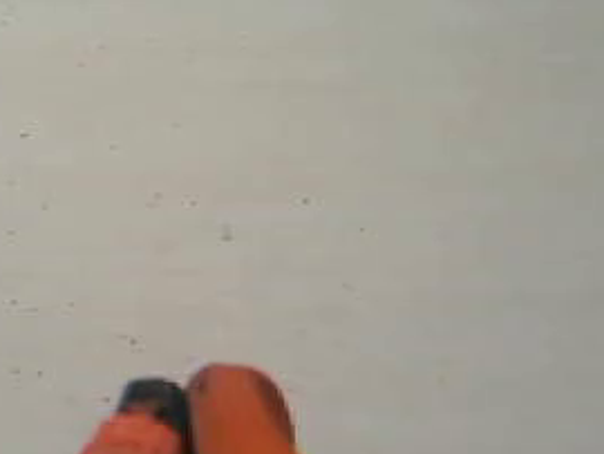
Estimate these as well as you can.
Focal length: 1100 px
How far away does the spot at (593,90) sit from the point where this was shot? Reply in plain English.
It's about 52.7 cm away.
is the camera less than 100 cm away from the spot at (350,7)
Yes
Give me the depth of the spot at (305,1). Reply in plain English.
Estimated at 58.2 cm.
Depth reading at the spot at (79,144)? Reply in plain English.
Its depth is about 45.9 cm.
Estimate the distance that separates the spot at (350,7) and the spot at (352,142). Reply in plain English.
roughly 12.8 cm
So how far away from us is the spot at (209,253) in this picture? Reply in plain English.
41.0 cm from the camera.
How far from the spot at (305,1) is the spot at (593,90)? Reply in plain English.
approx 15.3 cm
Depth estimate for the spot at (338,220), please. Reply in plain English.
43.3 cm from the camera.
